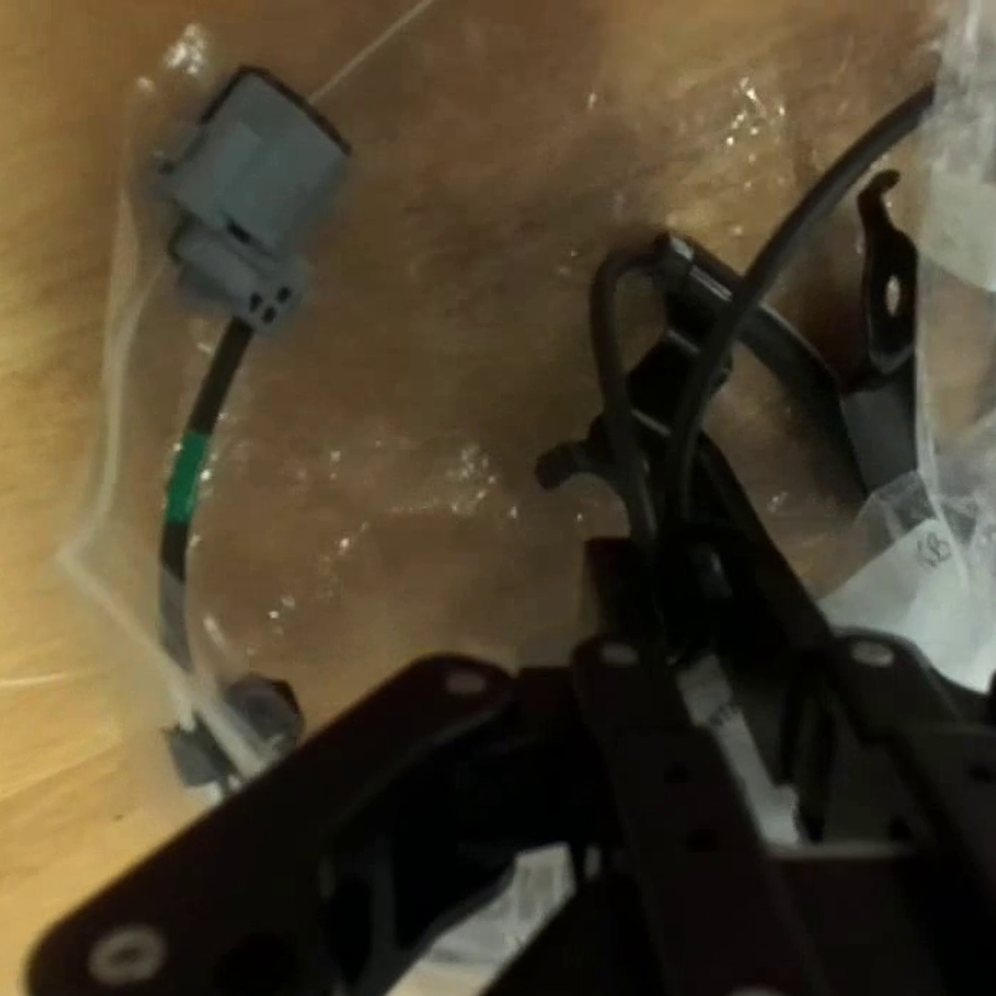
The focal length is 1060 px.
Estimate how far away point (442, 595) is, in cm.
21.3
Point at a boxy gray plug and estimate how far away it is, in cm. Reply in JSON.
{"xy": [255, 170], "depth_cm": 16.1}
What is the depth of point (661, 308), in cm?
19.4
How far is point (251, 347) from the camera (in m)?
0.18
